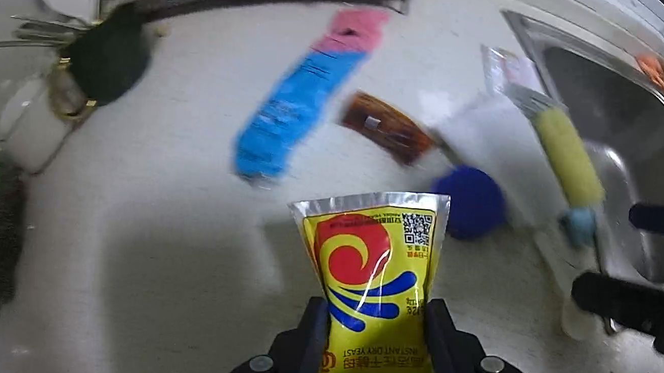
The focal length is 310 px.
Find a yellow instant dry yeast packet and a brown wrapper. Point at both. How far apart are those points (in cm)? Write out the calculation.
Yellow instant dry yeast packet: at (372, 288), depth ≈ 11.4 cm
Brown wrapper: at (390, 127), depth ≈ 21.3 cm
Difference across the image ≈ 9.3 cm
Depth difference = 21.3 - 11.4 = 9.9 cm
Distance = √(difference across the image² + depth difference²) = √(9.3² + 9.9²) = 13.6 cm
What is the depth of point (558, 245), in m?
0.20
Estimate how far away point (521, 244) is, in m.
0.20
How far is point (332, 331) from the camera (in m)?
0.11
